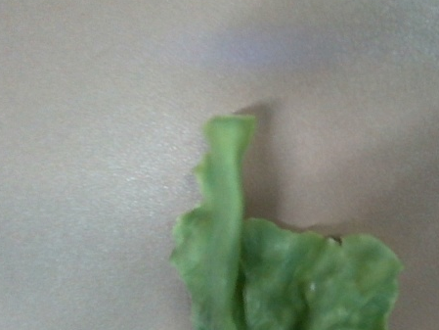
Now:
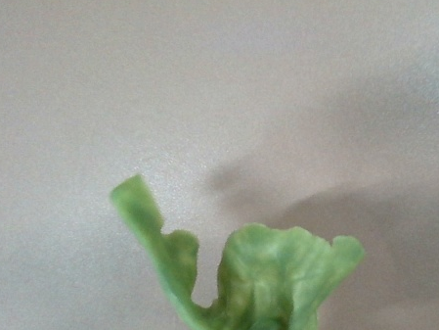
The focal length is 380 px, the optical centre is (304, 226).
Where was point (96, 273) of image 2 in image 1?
[56, 245]
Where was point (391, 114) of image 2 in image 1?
out of view
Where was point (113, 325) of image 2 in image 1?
[97, 315]
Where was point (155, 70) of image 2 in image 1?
out of view
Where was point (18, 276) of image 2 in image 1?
out of view
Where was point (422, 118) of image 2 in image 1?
out of view
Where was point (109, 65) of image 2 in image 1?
out of view
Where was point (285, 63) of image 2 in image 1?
out of view
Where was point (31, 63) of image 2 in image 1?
out of view
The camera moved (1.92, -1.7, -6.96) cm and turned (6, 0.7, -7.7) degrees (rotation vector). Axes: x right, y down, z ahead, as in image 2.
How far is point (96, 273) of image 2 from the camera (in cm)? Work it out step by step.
Match in image 1: (56, 245)
Lens distortion: small
Corrected for the turn = (56, 245) rotated by (-6, -0.7, 7.7) degrees = (45, 251)
Shift in x = 45 - 96 = -51 px
Pixels from centre = 45 - 304 = -259 px
Depth = (focal length · move right - pixels from centre · move ahead) / shift = (380 · 1.92 - (-259) · (-6.96)) / (-51) = (729.6 - 1802.64) / (-51) = -1073.04 / (-51) = 21.0 cm
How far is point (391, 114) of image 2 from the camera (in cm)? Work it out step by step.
Match in image 1: out of view, so can't triangulate
Depth by eye ≈ 19.1 cm
